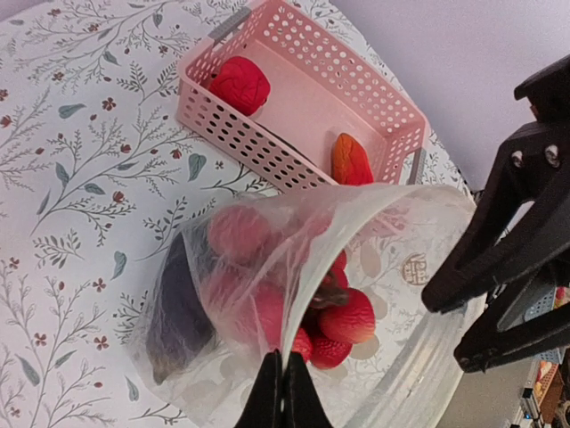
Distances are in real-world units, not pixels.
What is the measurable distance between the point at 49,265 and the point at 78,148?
0.122m

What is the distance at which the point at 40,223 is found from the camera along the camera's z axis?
0.228 m

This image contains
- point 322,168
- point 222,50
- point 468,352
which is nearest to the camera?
point 468,352

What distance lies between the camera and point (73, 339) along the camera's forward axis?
0.217 meters

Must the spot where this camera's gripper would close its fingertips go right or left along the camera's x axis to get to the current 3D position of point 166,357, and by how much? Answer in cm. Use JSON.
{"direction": "left", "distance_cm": 10.8}

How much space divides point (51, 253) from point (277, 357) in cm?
25.9

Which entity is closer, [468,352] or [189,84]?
[468,352]

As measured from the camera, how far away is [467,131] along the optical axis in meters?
0.559

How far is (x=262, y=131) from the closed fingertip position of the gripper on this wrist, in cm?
21.0

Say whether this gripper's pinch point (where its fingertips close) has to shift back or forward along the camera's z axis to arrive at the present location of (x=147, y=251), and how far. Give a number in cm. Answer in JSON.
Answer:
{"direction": "forward", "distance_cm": 17.8}

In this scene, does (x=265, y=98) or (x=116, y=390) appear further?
(x=265, y=98)

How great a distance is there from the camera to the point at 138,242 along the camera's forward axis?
0.270m

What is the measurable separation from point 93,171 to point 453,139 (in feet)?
2.199

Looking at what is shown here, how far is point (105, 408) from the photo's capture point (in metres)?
0.210

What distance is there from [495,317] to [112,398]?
0.302 meters

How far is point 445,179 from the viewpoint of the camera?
524 millimetres

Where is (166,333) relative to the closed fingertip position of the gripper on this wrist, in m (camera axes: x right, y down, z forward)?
(-0.108, 0.062, 0.157)

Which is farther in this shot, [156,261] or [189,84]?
[156,261]

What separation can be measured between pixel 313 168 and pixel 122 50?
0.918 ft

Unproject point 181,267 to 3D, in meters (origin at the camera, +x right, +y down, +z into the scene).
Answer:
(-0.097, 0.055, 0.279)

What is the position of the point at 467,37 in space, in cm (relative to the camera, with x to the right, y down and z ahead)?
(35.0, -32.6, 43.9)

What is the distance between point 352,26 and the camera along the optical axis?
533 millimetres

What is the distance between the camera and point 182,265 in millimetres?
280

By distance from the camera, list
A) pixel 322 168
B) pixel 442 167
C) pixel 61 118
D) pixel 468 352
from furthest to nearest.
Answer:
pixel 442 167
pixel 322 168
pixel 61 118
pixel 468 352

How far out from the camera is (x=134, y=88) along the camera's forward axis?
1.000 feet

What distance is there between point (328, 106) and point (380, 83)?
8.4 cm

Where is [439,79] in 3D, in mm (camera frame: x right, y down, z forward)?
(324, -267, 529)
